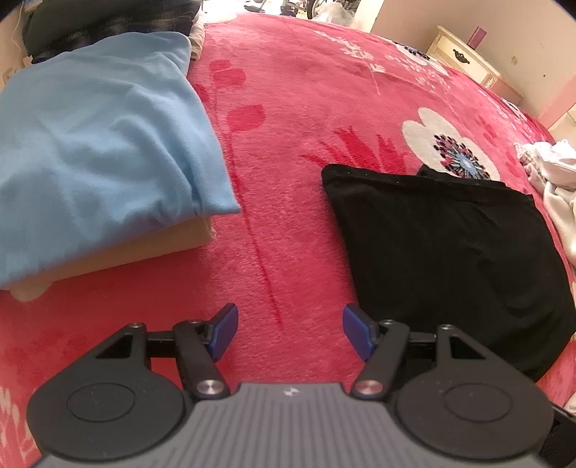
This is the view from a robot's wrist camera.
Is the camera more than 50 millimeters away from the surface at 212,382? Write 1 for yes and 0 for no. 1
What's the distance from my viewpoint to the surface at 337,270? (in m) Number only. 0.209
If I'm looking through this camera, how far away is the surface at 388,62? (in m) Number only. 0.454
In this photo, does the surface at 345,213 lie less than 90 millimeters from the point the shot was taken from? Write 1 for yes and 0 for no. 0
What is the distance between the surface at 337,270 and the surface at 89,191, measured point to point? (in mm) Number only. 180
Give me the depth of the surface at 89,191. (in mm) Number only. 110
